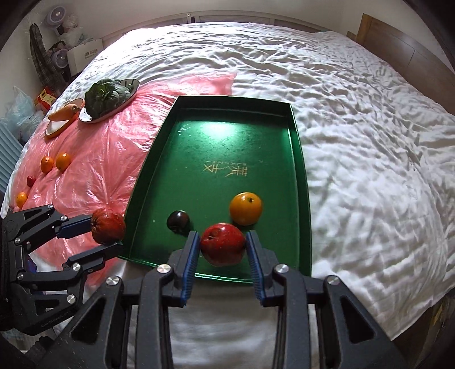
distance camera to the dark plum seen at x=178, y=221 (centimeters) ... 19.6
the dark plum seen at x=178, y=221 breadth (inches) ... 1.0
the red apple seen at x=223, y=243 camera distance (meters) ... 0.111
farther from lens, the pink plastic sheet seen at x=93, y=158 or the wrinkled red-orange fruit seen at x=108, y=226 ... pink plastic sheet
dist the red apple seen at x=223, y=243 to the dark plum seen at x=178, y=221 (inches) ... 3.9
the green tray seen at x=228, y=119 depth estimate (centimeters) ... 30.5
